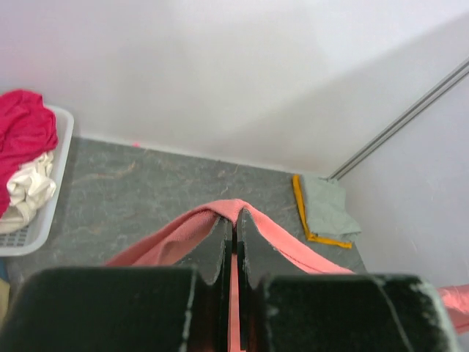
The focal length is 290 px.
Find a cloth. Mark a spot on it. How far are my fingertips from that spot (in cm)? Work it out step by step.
Where the fingertips would meet: pixel (235, 213), depth ≈ 14.9 cm
Cloth: pixel (30, 186), depth ≈ 53.4 cm
Ahead = object depth − fingertip depth = 53.4 − 14.9 = 38.5 cm
Right of the fingertips ≈ -39.0 cm
Down from the fingertips ≈ -0.1 cm
Distance = √(ahead² + right² + down²) = √(38.5² + (-39.0)² + (-0.1)²) = 54.8 cm
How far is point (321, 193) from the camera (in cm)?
100.7
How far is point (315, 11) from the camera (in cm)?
61.3
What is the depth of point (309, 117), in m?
0.883
